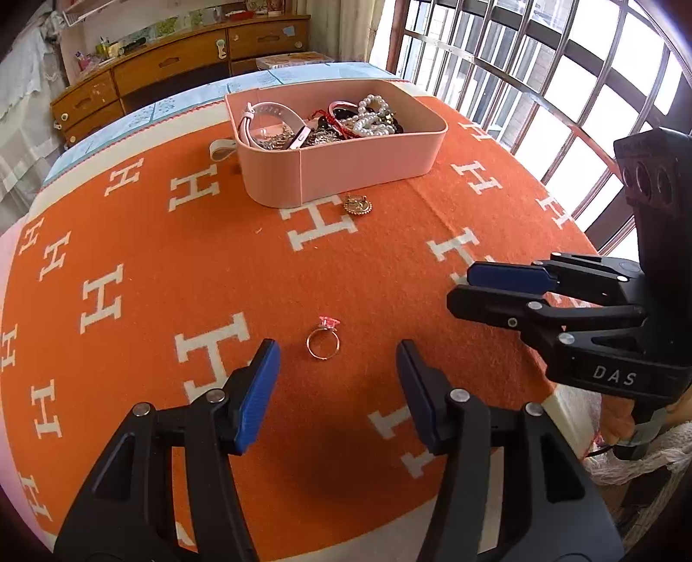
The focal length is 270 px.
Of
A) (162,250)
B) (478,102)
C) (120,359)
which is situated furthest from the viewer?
(478,102)

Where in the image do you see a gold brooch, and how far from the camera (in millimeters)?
(357,204), 183 millimeters

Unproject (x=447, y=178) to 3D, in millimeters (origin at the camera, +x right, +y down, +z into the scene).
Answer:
(100, -85, 219)

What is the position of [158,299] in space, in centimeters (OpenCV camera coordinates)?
(-11.3, 1.8, 13.8)

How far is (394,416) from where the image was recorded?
0.386 ft

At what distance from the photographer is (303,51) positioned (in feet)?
2.781

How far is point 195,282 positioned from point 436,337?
0.484 feet

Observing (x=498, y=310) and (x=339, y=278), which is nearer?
(x=498, y=310)

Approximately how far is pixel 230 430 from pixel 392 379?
89 mm

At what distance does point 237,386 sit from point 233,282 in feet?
0.263

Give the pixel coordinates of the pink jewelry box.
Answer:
(347, 164)

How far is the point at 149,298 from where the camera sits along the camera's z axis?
0.451 feet

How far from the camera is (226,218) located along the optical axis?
0.174 m

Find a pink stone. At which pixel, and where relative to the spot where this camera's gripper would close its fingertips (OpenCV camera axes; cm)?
(324, 342), offset (-0.7, 0.3, 0.5)

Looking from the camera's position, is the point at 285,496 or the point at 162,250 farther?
the point at 162,250

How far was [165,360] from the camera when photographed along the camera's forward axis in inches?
4.73

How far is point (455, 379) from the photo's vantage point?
0.423ft

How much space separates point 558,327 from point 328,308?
0.117m

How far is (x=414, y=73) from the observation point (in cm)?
74.6

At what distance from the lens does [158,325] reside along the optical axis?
13.0 cm
